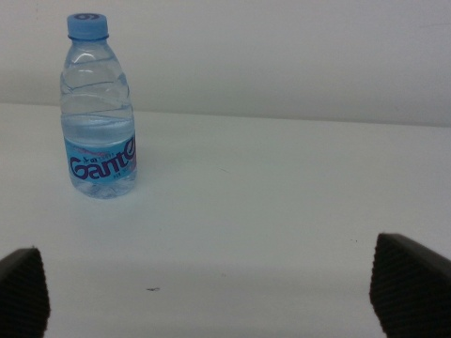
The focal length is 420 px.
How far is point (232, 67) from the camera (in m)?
0.613
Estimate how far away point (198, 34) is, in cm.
58.8
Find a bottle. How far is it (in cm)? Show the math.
Pixel: (97, 114)
Edge pixels: (61, 108), (130, 103)
Span in the image = sqrt((130 - 61)**2 + (108 - 103)**2) = 69 px
Actual span ~ 6.1 cm
Depth = focal length * actual span / span in the image = 420 * 6.1 / 69 = 37.1 cm
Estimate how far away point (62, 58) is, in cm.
60.9
